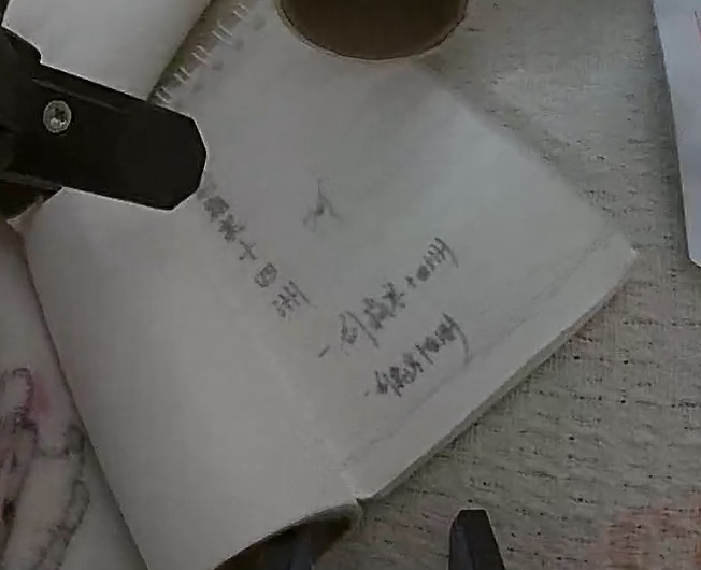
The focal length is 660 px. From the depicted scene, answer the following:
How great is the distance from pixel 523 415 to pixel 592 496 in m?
0.023

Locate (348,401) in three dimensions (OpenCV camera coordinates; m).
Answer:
(0.000, 0.026, 0.146)

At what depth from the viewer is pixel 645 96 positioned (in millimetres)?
131

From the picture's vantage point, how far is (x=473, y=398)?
0.445ft

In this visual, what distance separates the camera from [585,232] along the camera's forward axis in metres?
0.133

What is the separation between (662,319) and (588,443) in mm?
30

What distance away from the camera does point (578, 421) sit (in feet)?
0.422

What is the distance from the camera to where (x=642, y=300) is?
0.128 meters

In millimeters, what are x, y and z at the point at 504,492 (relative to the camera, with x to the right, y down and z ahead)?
(33, 43, 132)

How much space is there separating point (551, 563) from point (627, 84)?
0.343 feet

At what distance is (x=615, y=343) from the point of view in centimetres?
12.9

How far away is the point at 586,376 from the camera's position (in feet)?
0.426

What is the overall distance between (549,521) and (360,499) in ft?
0.136

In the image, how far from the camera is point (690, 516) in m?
0.115

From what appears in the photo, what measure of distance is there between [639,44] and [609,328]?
0.212 ft

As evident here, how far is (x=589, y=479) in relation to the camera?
12.5 cm

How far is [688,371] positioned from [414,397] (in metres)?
0.059

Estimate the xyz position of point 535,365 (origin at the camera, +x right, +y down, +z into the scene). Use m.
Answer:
(0.039, 0.016, 0.134)
